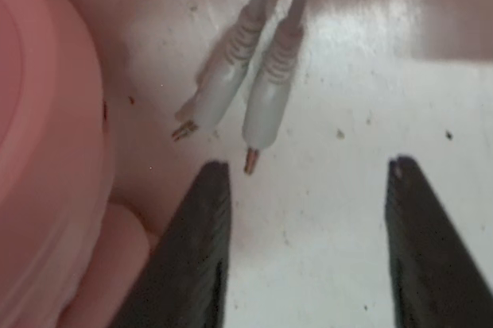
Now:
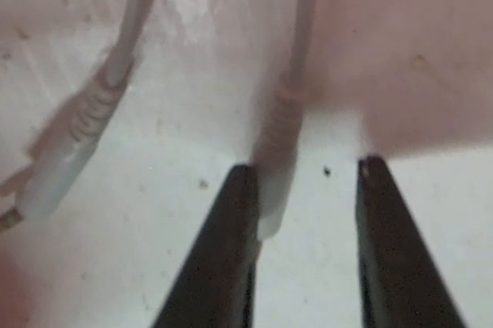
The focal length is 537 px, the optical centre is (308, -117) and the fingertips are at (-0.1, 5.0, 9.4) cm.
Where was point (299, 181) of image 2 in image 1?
[423, 142]
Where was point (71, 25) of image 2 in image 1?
out of view
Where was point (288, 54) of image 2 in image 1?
[419, 24]
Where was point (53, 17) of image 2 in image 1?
out of view
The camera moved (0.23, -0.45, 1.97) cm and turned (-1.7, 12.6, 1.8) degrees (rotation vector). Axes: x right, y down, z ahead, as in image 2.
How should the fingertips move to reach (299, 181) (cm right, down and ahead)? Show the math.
Same point in image 1: (423, 142)
Lens distortion: small
Corrected for the turn = (423, 142) rotated by (1.7, -12.6, -1.8) degrees = (310, 115)
Shift in y = 115 − 181 = -66 px
Pixels from centre = 115 − (-117) = 232 px
Depth = (focal length × move down − pixels from centre × move ahead) ÷ shift = (537 × (-0.45) − 232 × 1.97) ÷ (-66) = (-241.65 − 457.04) ÷ (-66) = -698.69 ÷ (-66) = 10.6 cm
Right of the camera ≈ -0.2 cm
Down from the camera ≈ 5.5 cm
Offset = (right, down, depth) − fingertips = (-0.2, 5.5, 10.6) − (-0.1, 5.0, 9.4) = (-0.1, 0.5, 1.2) cm
Is that point where the fingertips would close? maybe
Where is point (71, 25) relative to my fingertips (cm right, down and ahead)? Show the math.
Same point in image 1: out of view, so can't triangulate
Depth ≈ 9.5 cm
Right of the camera ≈ -4.2 cm
Down from the camera ≈ 2.3 cm
Offset = (right, down, depth) − fingertips = (-4.2, 2.3, 9.5) − (-0.1, 5.0, 9.4) = (-4.1, -2.7, 0.1) cm
Is that point where the fingertips would close? no
